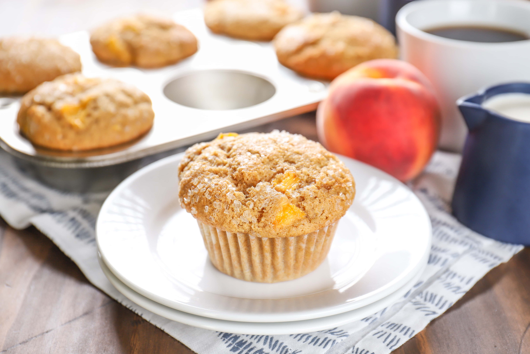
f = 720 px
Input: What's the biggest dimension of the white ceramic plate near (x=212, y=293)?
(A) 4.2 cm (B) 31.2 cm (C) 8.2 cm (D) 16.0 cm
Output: (D)
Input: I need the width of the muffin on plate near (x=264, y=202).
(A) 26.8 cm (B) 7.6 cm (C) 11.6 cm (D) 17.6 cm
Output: (B)
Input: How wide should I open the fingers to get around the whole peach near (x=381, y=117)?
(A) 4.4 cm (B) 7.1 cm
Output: (B)
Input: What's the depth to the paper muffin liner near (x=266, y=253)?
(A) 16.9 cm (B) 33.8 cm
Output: (B)
